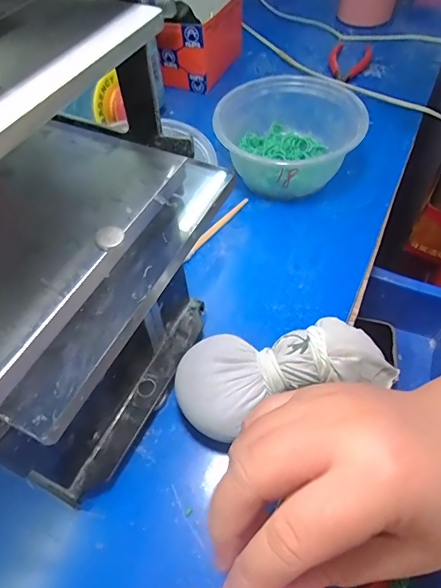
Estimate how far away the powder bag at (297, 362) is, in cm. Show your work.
Edges: (177, 404), (371, 338)
Actual size: about 13.4 cm
Size in pixels = sqrt((371 - 177)^2 + (404 - 338)^2) = 205 px
Focal length: about 420 px
Depth = focal length * actual size / size in pixels = 420 * 13.4 / 205 = 27.5 cm
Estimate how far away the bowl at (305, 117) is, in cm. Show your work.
Edges: (212, 126), (369, 126)
Actual size: about 14.9 cm
Size in pixels = 369 - 212 = 157 px
Depth = focal length * actual size / size in pixels = 420 * 14.9 / 157 = 39.9 cm
